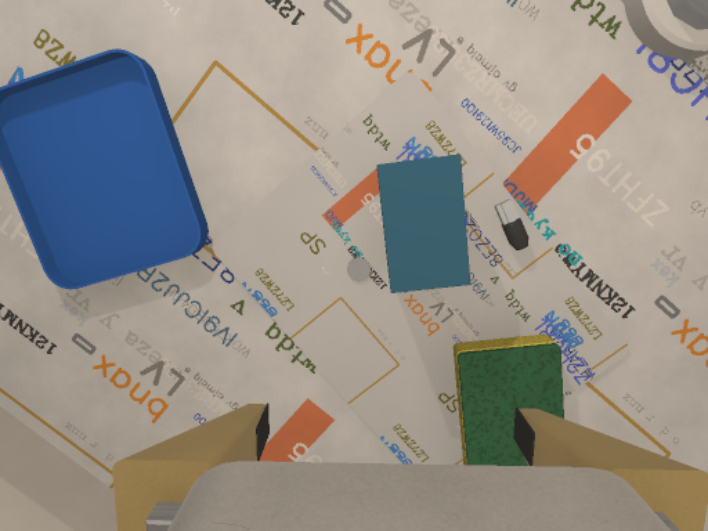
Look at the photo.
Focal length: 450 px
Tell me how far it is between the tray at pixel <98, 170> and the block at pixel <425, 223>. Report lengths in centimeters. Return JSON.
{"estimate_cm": 25.2}
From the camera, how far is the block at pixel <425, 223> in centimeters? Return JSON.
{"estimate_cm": 27.2}
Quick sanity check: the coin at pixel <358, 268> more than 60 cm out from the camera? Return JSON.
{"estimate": false}
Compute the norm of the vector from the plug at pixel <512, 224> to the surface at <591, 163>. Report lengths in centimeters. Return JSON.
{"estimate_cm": 7.5}
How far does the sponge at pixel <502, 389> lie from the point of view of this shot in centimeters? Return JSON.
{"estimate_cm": 33.4}
